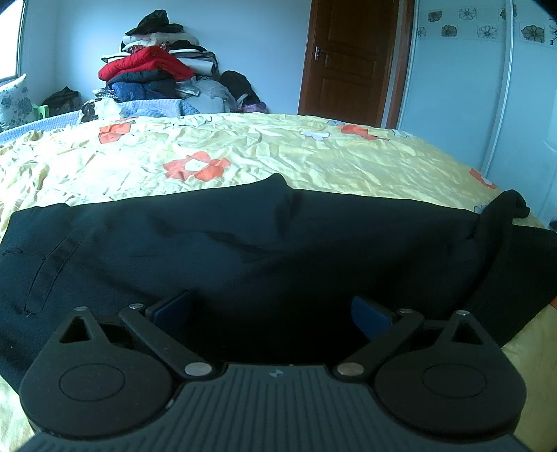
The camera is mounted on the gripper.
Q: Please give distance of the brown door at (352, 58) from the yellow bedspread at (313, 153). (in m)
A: 2.12 m
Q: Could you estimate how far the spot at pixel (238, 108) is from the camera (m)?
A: 1.79 m
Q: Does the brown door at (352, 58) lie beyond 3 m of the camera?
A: no
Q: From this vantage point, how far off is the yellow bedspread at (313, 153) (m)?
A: 0.40 m
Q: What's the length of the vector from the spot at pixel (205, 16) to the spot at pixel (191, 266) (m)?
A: 2.35 m
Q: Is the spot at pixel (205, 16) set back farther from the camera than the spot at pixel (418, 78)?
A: yes
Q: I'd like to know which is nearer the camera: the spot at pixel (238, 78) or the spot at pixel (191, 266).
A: the spot at pixel (191, 266)
